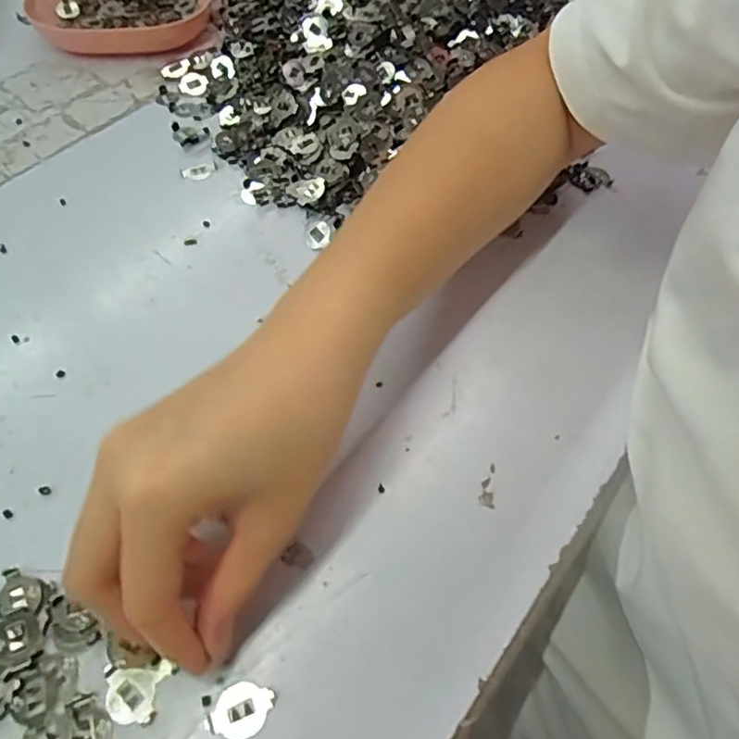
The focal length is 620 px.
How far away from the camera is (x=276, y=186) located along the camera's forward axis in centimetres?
36.6

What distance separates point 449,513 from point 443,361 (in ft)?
0.25

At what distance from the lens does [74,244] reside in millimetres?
337

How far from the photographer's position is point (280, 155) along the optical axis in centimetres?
37.2

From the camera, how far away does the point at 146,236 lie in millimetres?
342

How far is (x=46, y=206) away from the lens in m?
0.35

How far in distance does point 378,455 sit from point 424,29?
29.9 centimetres

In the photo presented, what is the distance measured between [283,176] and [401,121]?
8.0 cm

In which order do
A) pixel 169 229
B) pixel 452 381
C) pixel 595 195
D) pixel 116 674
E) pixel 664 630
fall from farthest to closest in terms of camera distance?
pixel 595 195, pixel 169 229, pixel 452 381, pixel 664 630, pixel 116 674

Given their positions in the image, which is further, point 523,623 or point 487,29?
point 487,29

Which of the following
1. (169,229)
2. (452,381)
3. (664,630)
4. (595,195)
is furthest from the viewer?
(595,195)

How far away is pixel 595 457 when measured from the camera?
0.940 feet

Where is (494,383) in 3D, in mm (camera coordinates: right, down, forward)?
(60, 5, 304)

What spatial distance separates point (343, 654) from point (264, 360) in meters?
0.12

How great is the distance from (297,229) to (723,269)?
0.22 metres

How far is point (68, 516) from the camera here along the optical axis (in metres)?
0.26

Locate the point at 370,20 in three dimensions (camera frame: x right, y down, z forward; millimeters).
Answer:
(0, -238, 402)

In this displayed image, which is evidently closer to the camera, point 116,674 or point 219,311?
point 116,674

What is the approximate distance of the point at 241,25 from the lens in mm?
438

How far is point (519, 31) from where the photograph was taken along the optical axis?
0.46m

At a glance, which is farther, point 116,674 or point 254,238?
point 254,238

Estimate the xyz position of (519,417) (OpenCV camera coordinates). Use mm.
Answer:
(69, 21, 295)

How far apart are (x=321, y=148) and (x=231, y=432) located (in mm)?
234
